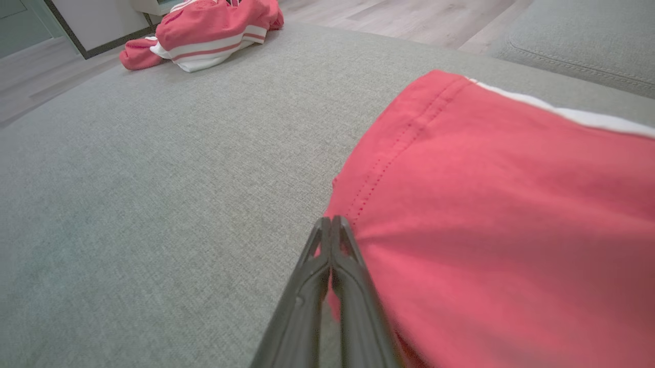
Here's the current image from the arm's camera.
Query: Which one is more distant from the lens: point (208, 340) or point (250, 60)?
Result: Point (250, 60) lies farther out.
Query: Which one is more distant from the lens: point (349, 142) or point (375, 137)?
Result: Point (349, 142) lies farther out.
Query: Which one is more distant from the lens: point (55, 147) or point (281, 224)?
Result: Point (55, 147) lies farther out.
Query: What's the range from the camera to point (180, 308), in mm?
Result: I'd say 118mm.
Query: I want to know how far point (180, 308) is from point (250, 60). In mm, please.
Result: My estimate is 264mm.
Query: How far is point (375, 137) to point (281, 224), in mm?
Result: They're about 66mm apart.
